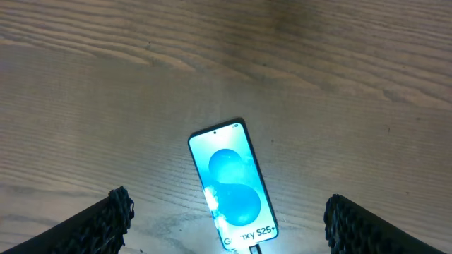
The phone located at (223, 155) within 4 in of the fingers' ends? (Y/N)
N
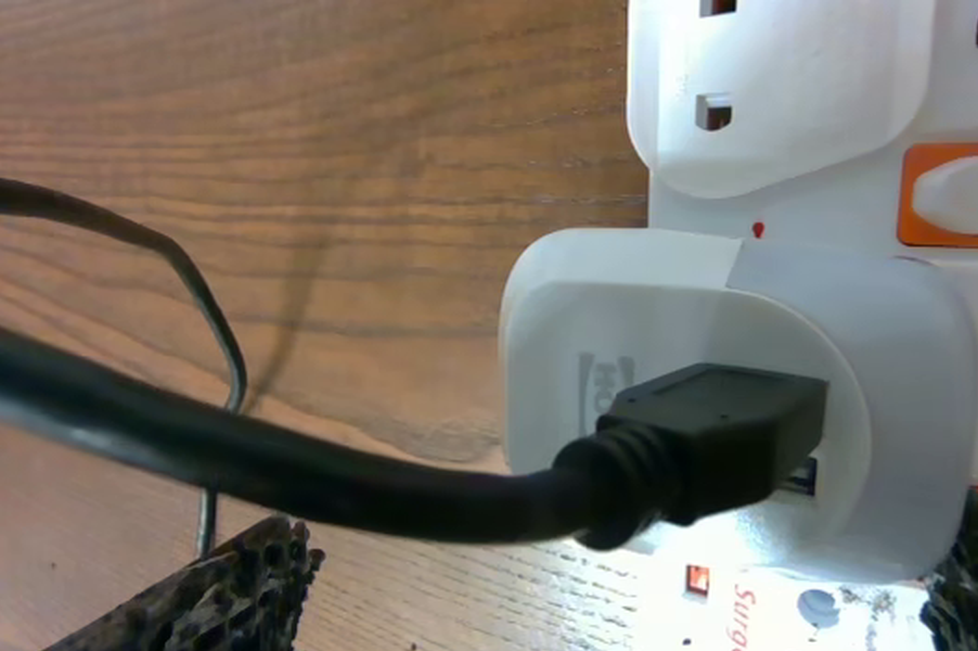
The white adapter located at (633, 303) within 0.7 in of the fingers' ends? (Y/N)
N
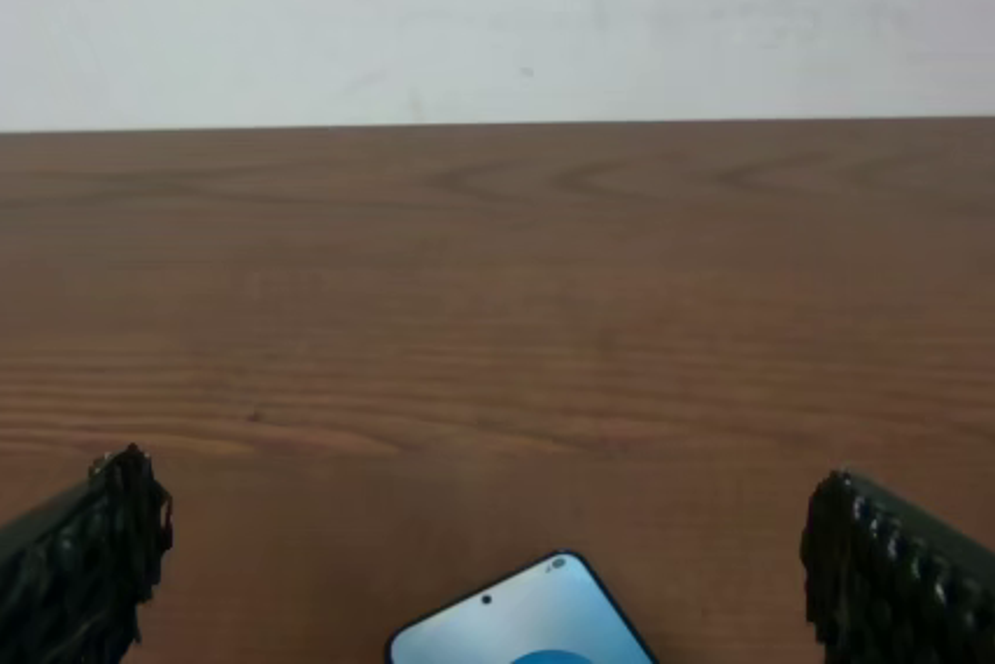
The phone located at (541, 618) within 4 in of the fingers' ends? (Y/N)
N
